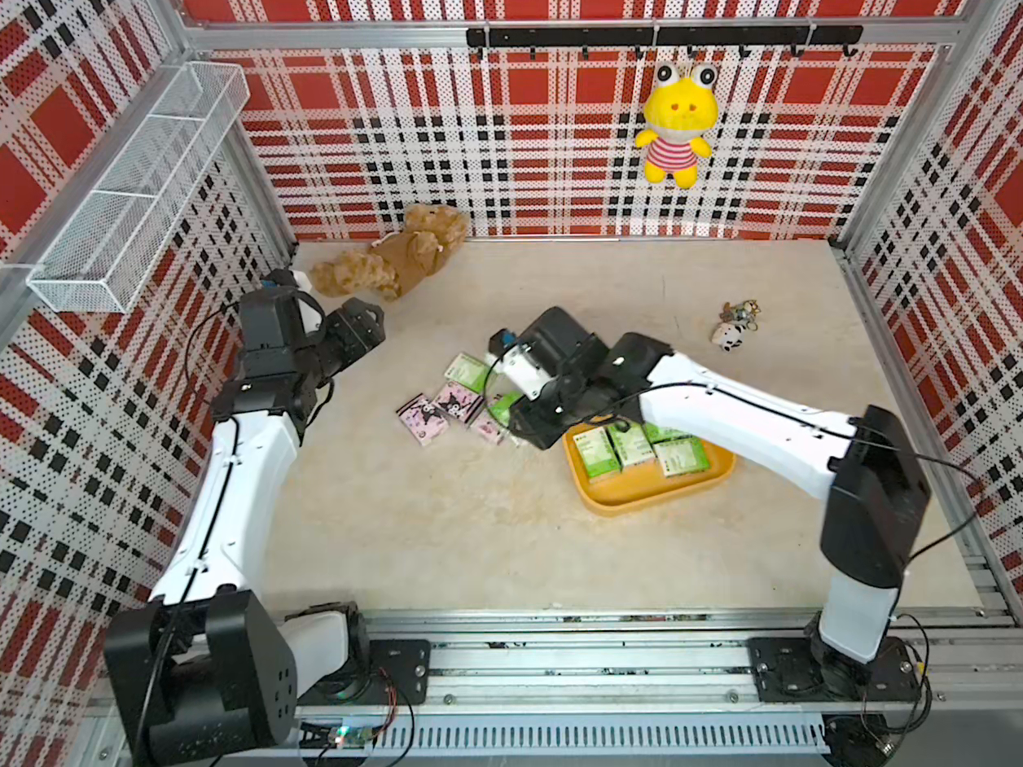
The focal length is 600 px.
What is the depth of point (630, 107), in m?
1.050
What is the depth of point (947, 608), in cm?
82.4
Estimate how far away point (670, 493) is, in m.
0.839
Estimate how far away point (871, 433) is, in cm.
47.7
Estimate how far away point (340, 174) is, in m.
1.160
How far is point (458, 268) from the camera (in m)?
1.198
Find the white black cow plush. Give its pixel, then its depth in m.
(727, 336), 1.061 m
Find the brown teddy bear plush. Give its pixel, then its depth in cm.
(390, 265), 107.4 cm
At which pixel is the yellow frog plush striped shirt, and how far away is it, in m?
(682, 107), 0.925 m
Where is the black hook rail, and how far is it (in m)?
(744, 36), 0.905 m
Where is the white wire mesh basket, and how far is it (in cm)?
(96, 263), 69.4 cm
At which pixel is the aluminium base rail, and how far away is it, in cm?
(537, 681), 74.6 cm
